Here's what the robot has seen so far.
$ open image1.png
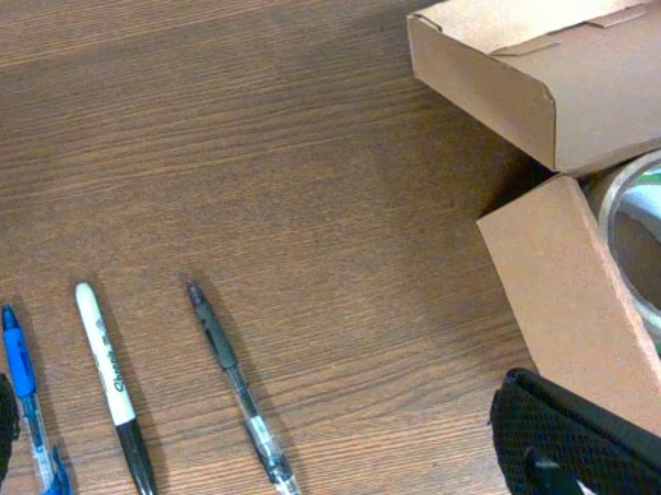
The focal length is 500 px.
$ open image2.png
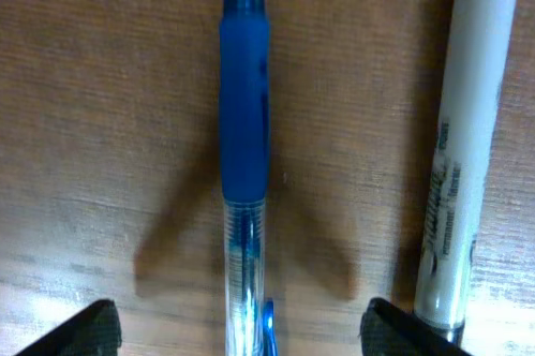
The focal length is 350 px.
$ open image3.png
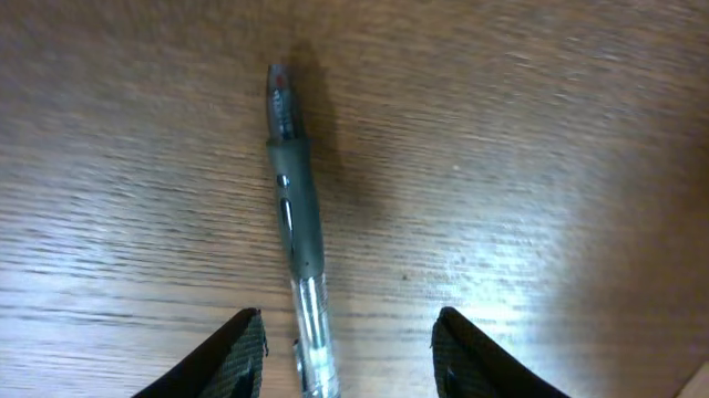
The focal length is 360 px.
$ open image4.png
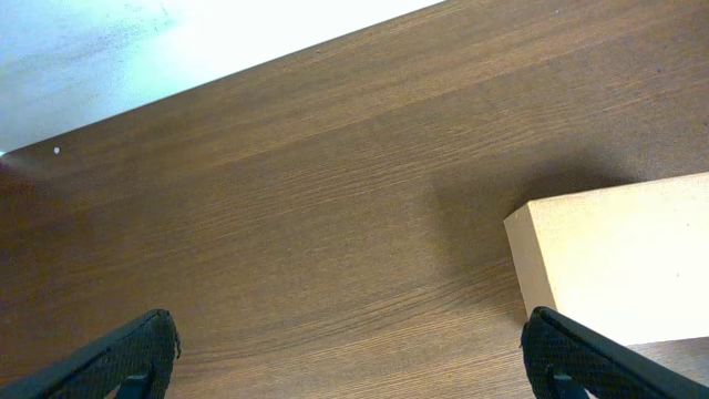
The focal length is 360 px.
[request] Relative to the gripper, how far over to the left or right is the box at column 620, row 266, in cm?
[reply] right by 22.8 centimetres
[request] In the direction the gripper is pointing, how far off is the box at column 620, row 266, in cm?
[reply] 17.9 centimetres
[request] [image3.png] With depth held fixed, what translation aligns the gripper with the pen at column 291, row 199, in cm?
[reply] left by 1.6 centimetres, up by 3.1 centimetres
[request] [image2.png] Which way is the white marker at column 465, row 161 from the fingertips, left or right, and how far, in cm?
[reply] right by 5.1 centimetres
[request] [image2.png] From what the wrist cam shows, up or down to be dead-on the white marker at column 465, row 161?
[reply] up
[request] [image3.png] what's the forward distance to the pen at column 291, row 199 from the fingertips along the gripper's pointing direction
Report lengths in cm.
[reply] 1.3 centimetres
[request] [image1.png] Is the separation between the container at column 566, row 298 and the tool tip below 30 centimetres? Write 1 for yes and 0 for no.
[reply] 1
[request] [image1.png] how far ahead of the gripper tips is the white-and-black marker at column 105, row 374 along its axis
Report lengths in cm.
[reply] 14.8 centimetres
